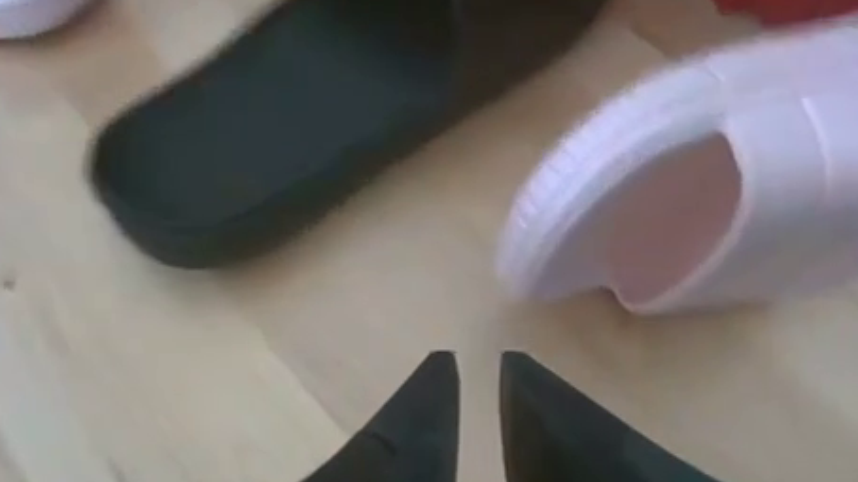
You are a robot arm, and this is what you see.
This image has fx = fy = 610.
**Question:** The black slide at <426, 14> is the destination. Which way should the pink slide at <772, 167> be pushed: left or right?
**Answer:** left

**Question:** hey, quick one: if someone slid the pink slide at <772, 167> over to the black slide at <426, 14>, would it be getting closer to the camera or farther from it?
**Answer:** farther

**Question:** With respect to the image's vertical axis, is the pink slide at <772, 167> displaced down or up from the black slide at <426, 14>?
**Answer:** down

